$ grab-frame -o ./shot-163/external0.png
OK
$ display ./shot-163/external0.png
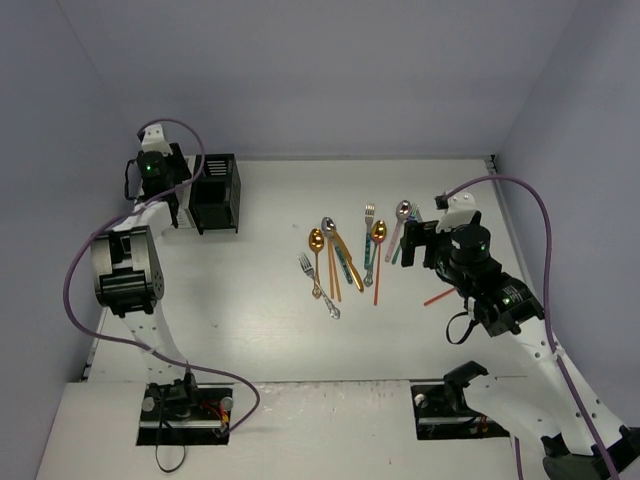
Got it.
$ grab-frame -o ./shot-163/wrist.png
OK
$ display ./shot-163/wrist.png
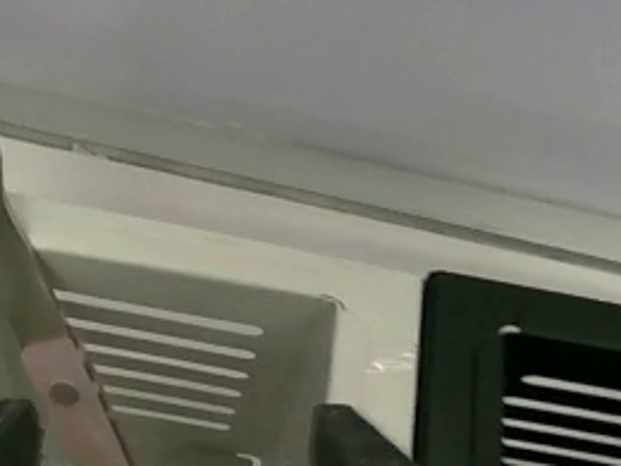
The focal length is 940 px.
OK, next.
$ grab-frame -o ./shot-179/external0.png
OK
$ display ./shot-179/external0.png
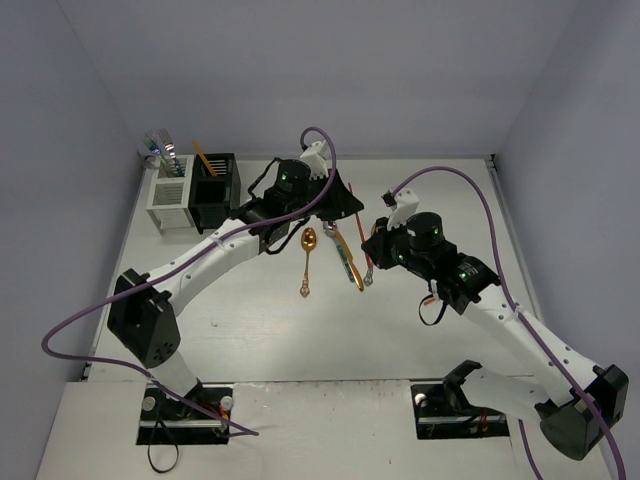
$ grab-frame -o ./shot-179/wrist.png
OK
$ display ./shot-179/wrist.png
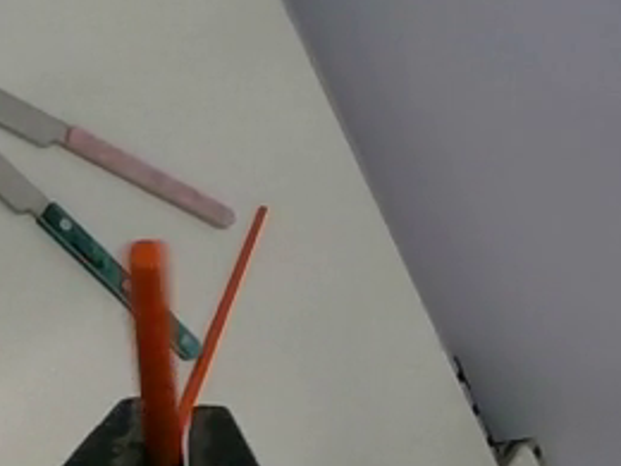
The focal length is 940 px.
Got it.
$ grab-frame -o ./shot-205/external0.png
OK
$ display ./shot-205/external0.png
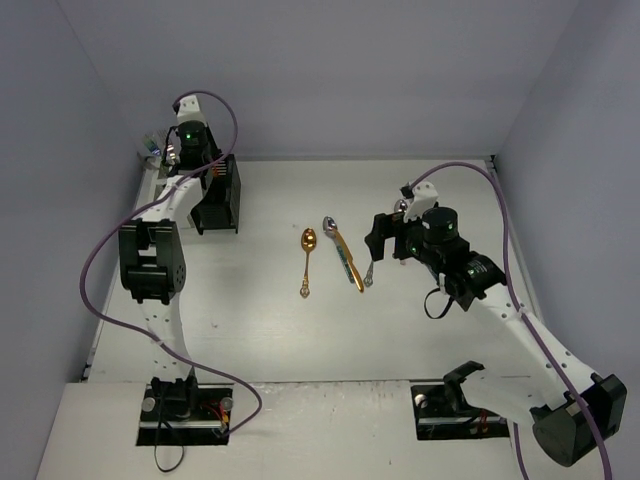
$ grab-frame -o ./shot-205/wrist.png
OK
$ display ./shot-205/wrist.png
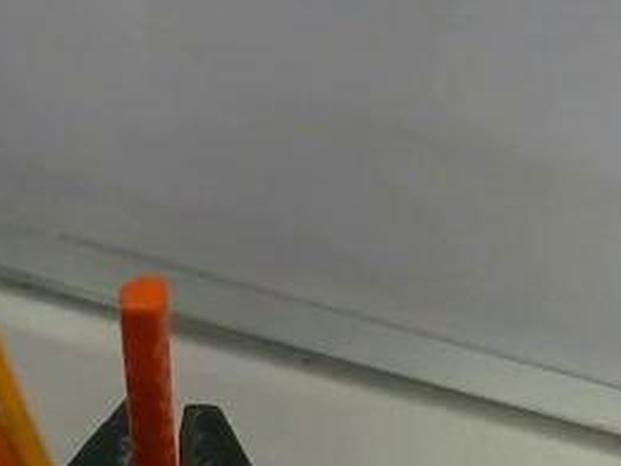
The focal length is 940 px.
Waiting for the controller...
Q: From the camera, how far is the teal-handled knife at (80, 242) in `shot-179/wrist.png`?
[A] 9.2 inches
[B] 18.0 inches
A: B
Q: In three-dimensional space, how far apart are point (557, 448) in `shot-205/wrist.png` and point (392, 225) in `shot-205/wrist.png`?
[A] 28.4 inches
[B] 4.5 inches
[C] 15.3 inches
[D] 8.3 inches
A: B
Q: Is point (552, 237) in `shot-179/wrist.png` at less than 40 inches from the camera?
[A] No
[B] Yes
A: B
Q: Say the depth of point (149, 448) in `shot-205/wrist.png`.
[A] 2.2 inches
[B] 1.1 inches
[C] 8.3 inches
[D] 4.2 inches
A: D
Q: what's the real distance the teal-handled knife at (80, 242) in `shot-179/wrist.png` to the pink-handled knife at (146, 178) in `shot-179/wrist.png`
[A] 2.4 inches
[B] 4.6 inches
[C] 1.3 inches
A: A
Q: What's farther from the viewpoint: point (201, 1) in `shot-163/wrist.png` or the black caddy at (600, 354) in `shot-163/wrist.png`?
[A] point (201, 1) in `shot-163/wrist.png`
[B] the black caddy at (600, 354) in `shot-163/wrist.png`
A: A
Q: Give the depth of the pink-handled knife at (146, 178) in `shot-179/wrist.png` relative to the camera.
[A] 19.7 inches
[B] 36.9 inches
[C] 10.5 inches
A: A
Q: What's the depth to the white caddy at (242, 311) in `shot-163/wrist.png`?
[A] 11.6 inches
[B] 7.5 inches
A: B
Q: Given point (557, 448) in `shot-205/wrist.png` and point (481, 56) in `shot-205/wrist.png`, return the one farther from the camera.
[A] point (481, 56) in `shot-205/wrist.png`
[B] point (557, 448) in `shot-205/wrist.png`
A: B
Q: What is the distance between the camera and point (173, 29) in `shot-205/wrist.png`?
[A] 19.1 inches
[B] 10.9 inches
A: B
